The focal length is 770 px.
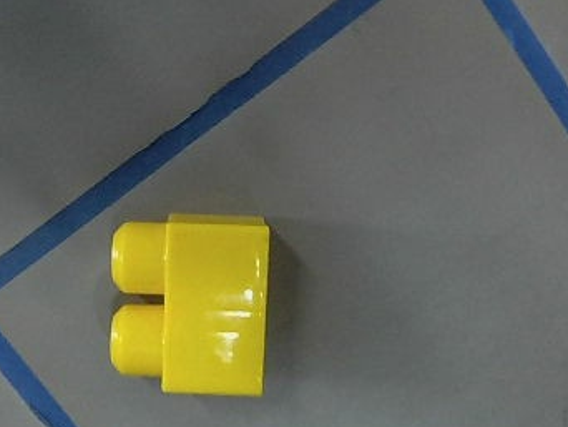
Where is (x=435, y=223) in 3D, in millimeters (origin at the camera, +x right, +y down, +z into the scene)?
(56, 4, 289)

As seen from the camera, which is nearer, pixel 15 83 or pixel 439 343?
pixel 15 83

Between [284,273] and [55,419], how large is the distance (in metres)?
0.103

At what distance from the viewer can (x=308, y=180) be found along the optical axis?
28.3 cm

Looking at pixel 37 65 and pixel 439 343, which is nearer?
pixel 37 65

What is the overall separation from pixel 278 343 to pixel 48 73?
0.423 ft

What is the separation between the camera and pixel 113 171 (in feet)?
0.909

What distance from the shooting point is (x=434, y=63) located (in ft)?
0.928

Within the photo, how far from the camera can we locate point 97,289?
0.280m

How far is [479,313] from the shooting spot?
294 millimetres

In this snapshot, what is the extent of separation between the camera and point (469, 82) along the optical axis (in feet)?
0.934

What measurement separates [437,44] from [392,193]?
5.6 cm

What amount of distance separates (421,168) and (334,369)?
0.082 metres

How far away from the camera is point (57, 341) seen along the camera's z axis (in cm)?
28.0

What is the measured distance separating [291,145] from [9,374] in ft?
0.444

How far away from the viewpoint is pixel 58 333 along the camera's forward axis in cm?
28.0

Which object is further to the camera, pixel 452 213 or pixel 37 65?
pixel 452 213

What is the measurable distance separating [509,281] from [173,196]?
0.424 feet

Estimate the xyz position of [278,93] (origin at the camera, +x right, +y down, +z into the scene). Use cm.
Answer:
(-0.2, -4.3, 27.8)

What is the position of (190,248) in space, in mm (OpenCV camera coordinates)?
(-32, 12, 259)

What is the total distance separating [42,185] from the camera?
0.274 metres
